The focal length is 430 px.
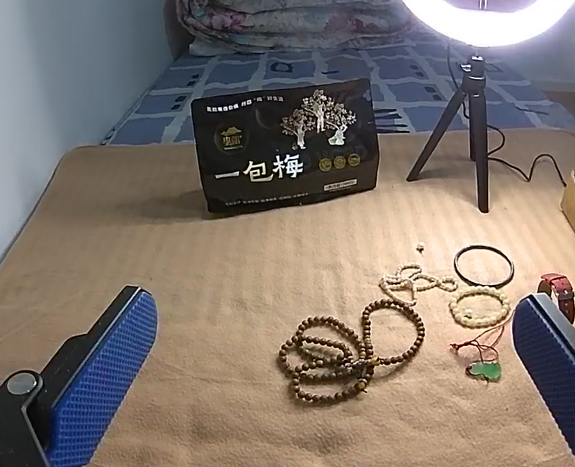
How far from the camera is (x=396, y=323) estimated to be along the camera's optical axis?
41.0 cm

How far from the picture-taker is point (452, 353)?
37.2 centimetres

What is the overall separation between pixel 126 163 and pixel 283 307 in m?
0.407

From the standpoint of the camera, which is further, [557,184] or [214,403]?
[557,184]

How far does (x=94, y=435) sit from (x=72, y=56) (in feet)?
2.551

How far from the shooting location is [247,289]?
461 mm

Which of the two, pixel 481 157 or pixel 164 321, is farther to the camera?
pixel 481 157

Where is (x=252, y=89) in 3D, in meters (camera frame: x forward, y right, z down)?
(0.962, -0.085, -0.332)

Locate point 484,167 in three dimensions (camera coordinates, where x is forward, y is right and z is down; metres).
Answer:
(0.530, 0.262, -0.083)

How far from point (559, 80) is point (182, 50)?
171.0 cm

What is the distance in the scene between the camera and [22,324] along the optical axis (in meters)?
0.419

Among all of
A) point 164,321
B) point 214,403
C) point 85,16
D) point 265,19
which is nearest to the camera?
point 214,403

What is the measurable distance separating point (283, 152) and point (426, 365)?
0.311 m

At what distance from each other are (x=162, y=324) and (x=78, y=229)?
0.739 ft

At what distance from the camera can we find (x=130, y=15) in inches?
35.29

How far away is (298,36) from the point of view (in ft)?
3.832

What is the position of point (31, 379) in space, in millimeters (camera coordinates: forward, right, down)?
(77, -55, 33)

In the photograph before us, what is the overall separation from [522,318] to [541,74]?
2.074 meters

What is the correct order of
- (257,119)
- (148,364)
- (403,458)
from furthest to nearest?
(257,119), (148,364), (403,458)

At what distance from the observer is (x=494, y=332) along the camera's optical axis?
1.257ft

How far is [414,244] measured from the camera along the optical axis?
0.499 meters

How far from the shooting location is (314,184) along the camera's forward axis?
0.560m
